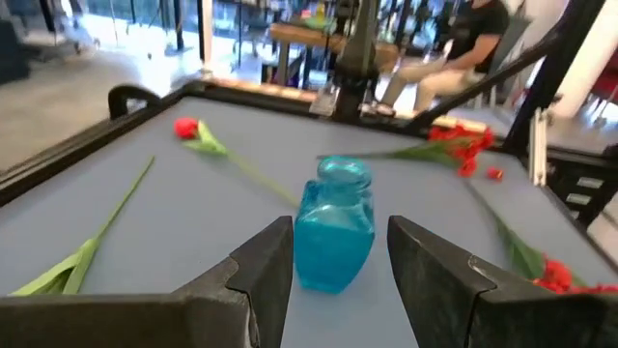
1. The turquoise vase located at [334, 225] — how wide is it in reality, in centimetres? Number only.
6.4
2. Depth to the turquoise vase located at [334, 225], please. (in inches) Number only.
10.0
